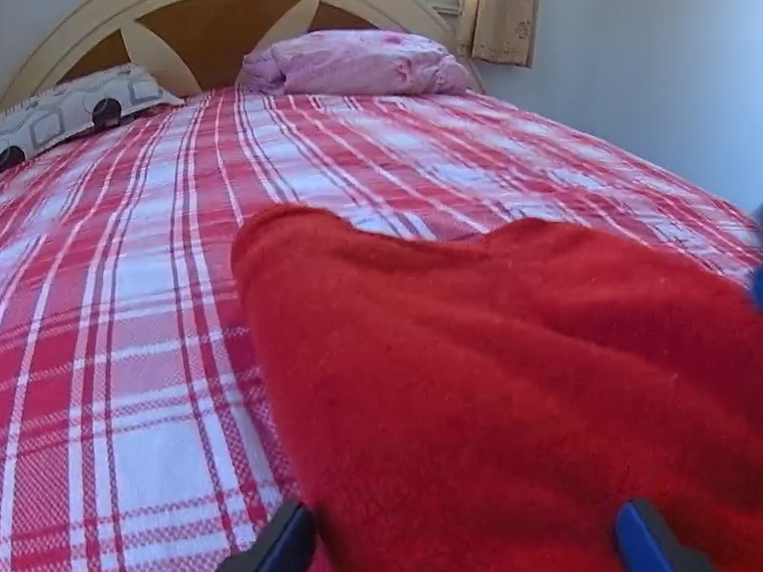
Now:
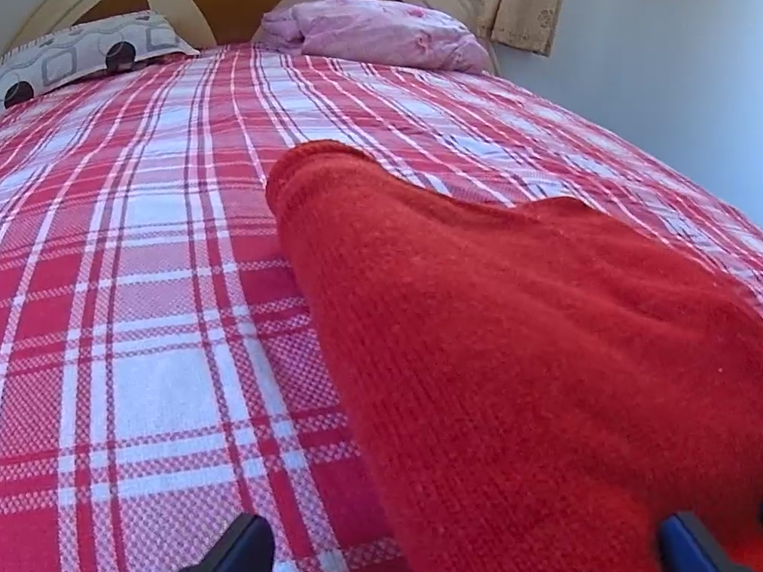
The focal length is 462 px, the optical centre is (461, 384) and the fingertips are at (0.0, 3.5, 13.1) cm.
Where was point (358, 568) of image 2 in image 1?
out of view
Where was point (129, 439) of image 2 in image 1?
[131, 510]
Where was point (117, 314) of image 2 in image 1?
[113, 390]
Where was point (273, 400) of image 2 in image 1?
[259, 466]
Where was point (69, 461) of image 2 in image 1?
[80, 534]
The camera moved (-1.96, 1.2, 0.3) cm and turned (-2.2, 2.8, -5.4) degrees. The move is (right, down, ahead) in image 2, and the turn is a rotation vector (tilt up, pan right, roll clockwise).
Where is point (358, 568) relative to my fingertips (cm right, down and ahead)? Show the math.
In image 1: out of view, so can't triangulate
Depth ≈ 12.4 cm
Right of the camera ≈ -3.0 cm
Down from the camera ≈ 5.4 cm
Offset = (right, down, depth) − fingertips = (-3.0, 5.4, 12.4) − (0.0, 3.5, 13.1) = (-3.0, 1.9, -0.7) cm
Would the fingertips close on that exact spot? maybe
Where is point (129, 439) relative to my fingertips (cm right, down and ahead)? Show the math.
In image 1: (131, 510)
Lens distortion: too large to triangulate
Depth ≈ 13.1 cm
Right of the camera ≈ -11.7 cm
Down from the camera ≈ 1.9 cm
Offset = (right, down, depth) − fingertips = (-11.7, 1.9, 13.1) − (0.0, 3.5, 13.1) = (-11.7, -1.6, 0.0) cm
Would the fingertips close on that exact spot? no
